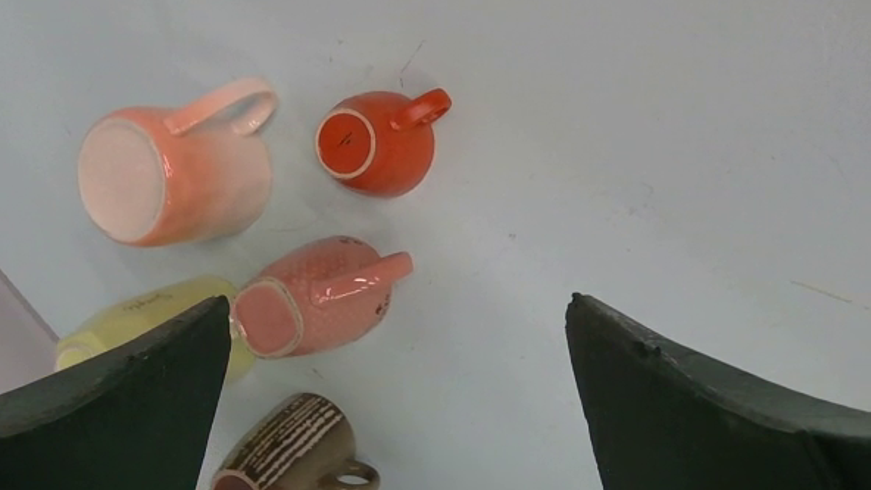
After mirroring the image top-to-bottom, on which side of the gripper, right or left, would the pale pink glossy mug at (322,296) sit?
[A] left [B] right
A
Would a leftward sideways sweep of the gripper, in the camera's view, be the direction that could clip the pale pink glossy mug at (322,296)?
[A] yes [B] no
A
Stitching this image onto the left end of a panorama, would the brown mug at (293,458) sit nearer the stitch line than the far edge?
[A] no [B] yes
A
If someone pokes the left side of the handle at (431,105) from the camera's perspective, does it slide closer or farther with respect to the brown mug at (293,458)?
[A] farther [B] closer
A
